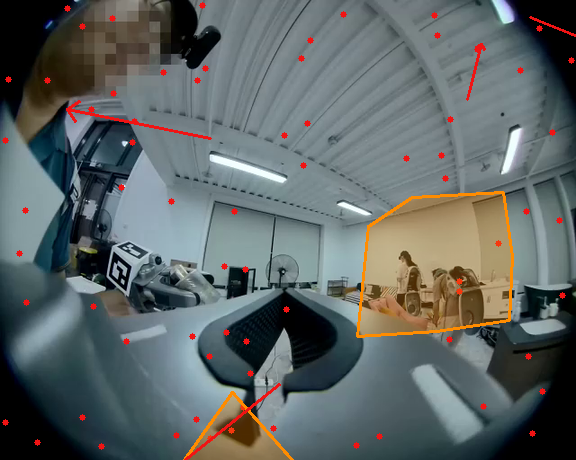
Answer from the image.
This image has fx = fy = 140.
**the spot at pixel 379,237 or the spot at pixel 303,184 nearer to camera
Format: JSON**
{"answer": "spot at pixel 303,184"}

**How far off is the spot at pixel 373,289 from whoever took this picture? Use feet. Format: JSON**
{"answer_ft": 11.7}

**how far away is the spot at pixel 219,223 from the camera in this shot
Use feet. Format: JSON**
{"answer_ft": 11.4}

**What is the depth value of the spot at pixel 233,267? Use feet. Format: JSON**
{"answer_ft": 9.2}

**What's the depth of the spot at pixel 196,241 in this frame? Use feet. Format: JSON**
{"answer_ft": 9.9}

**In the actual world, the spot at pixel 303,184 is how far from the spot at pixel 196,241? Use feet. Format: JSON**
{"answer_ft": 9.7}

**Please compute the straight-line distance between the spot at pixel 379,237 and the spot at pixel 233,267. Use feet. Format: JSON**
{"answer_ft": 14.2}

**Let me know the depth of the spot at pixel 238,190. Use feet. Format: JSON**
{"answer_ft": 11.4}

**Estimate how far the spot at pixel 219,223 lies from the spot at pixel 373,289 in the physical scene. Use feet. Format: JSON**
{"answer_ft": 16.4}

